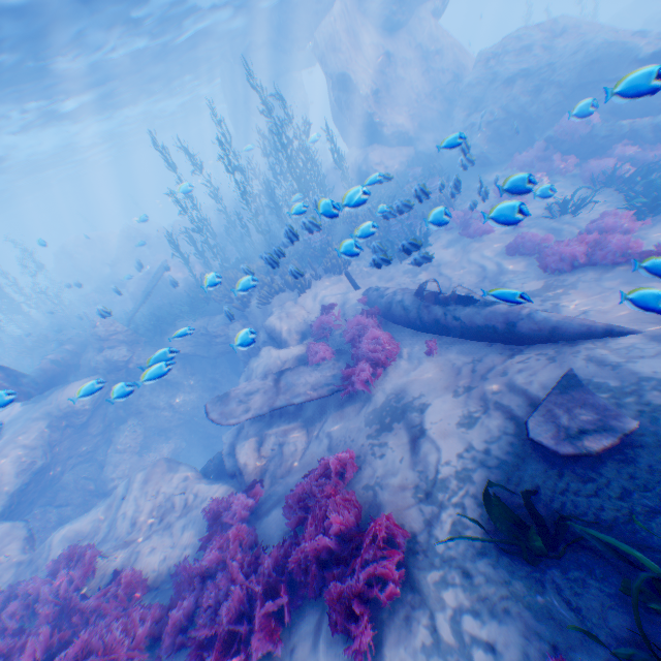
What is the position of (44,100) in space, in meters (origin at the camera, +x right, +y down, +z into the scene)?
(-17.29, -13.92, 20.02)

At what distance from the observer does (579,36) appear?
15.0 metres

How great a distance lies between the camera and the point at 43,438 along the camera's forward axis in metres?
12.6

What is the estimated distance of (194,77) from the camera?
2969 centimetres

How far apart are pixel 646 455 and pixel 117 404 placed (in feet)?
60.6

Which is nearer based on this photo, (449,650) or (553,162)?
(449,650)

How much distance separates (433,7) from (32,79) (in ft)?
75.3

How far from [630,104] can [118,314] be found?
30070 millimetres

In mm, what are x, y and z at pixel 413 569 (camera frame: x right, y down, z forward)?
(968, 2784, 3848)

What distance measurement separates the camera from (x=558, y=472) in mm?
3842

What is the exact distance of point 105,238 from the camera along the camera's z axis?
36875mm

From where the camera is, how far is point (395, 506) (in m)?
4.76

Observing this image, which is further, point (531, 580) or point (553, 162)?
point (553, 162)

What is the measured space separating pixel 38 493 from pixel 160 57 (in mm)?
25697

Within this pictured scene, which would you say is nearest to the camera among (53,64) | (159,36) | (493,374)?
(493,374)

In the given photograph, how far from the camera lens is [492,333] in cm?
714

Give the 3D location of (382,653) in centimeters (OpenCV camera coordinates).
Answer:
(53, 329, 337)

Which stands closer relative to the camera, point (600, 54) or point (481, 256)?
point (481, 256)

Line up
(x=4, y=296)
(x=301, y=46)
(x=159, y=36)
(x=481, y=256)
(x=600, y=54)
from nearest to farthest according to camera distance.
(x=481, y=256), (x=600, y=54), (x=159, y=36), (x=301, y=46), (x=4, y=296)

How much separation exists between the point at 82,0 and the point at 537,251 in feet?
63.3

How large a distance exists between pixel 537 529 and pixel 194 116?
60319mm

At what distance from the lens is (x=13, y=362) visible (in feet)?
68.2

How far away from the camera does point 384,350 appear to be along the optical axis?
873 centimetres
